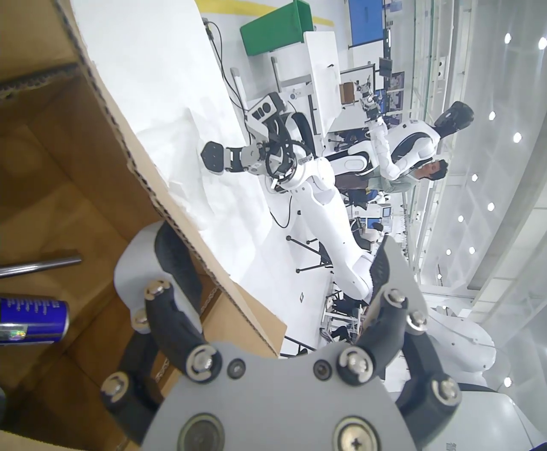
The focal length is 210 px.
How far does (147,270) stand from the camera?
0.257ft

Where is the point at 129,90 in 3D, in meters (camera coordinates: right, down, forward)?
(-0.222, -0.198, 0.284)

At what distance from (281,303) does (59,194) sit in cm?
231.8

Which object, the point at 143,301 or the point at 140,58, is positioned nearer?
the point at 143,301

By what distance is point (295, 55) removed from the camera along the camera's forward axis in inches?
87.52

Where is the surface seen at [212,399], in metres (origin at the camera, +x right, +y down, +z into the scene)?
(-0.018, 0.047, 0.052)

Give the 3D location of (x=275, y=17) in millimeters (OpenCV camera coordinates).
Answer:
(-29, -1405, 1294)

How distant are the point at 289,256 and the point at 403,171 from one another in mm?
1460

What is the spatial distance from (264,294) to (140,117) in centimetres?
188.3

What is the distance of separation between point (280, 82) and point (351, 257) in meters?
2.113

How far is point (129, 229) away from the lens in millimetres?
254

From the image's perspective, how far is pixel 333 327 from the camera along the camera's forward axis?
3.739 meters

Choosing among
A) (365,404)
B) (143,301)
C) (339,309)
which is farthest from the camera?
(339,309)

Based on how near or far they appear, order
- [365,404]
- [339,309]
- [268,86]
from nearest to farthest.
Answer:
[365,404] → [268,86] → [339,309]

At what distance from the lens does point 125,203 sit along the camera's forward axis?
0.211m

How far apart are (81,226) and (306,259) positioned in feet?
9.102

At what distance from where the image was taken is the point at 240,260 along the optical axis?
0.562m

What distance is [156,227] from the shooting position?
0.305ft

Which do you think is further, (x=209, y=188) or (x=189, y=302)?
(x=209, y=188)

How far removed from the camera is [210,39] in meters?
1.226

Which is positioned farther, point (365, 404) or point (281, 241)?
point (281, 241)

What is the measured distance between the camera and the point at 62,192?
0.219 m

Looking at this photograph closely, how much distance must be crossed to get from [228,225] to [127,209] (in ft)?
0.977
